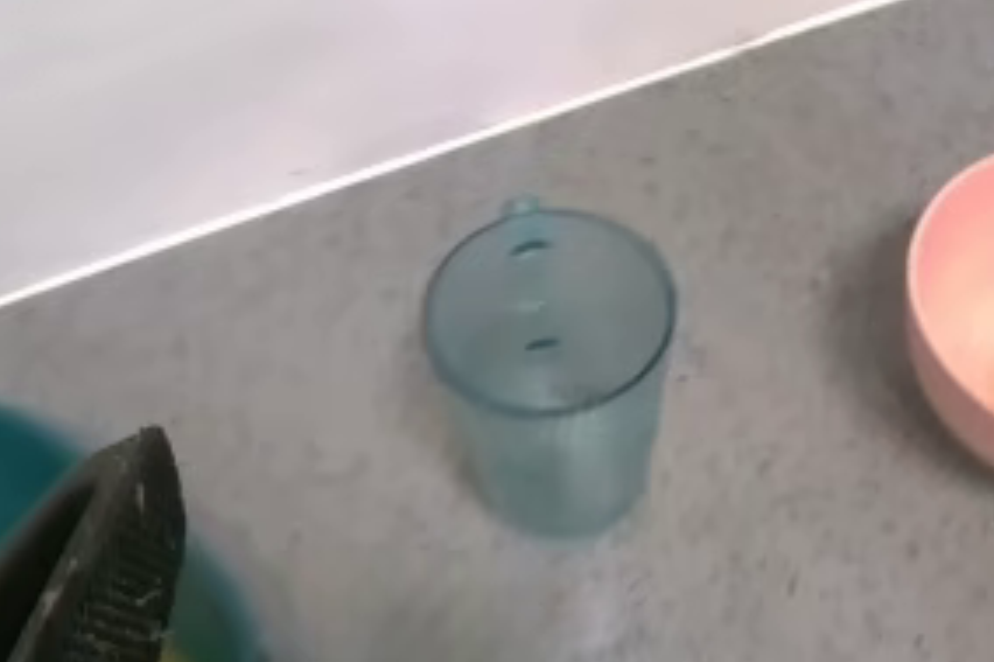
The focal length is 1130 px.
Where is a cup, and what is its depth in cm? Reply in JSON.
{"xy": [551, 302], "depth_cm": 42.0}
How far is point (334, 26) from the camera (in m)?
0.484
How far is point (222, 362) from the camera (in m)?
0.513
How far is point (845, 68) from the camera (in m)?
0.564
